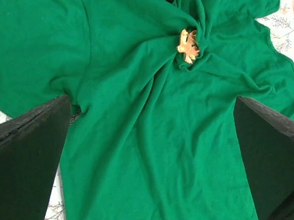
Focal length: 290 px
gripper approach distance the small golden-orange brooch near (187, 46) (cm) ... 17.9
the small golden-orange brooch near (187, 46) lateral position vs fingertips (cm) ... right: 4.3
